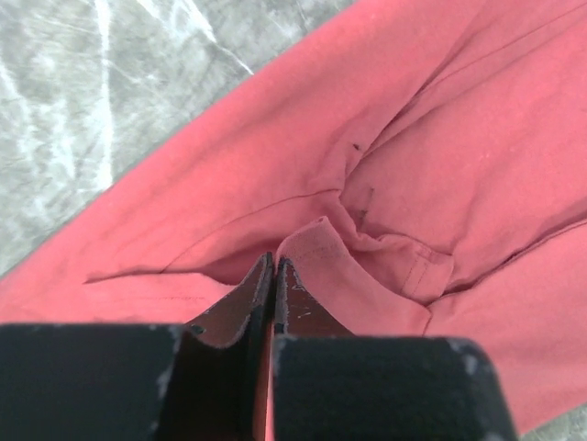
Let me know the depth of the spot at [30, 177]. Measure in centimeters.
20.6 cm from the camera.
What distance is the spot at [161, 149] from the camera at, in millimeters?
About 193 mm.
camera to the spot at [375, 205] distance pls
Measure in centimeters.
About 20.6 cm from the camera.
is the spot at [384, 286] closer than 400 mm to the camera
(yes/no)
yes
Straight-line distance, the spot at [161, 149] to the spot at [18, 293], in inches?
They're about 5.0 in apart.
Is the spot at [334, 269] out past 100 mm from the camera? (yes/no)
yes
